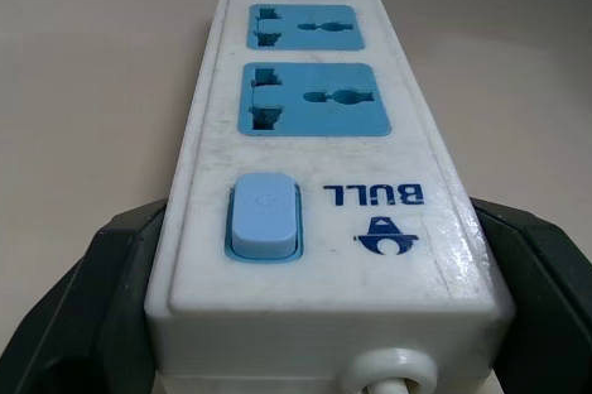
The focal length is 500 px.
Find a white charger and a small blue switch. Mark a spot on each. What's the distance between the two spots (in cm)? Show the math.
White charger: pixel (325, 272), depth ≈ 7.6 cm
Small blue switch: pixel (263, 205), depth ≈ 8.2 cm
Gap across the image ≈ 1.4 cm
Depth gap = 8.2 - 7.6 = 0.6 cm
Straight-line distance = √(gap across the image² + depth gap²) = √(1.4² + 0.6²) = 1.5 cm
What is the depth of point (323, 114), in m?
0.11
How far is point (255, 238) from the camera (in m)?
0.08
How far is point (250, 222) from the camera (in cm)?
8.0
